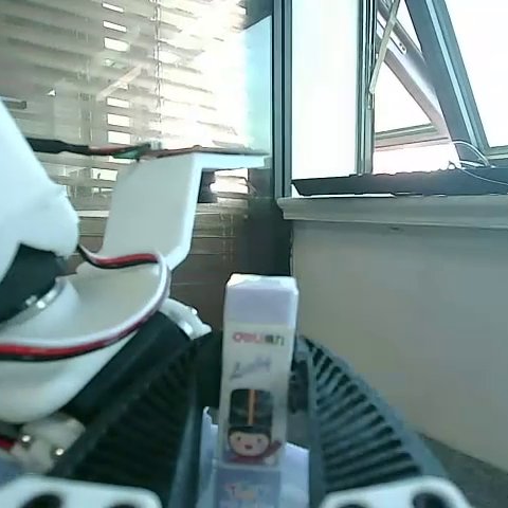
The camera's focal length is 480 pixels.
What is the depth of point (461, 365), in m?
0.491
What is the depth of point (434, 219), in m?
0.478
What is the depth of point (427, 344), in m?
0.525
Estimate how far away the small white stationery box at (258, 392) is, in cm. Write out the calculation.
True size ≈ 1.6 cm
Endpoints: (220, 390), (288, 394)
Apparent size = √((288 - 220)² + (394 - 390)²) = 68 px
Distance from the camera = focal length · true size / apparent size = 480 · 1.6 / 68 = 11.3 cm
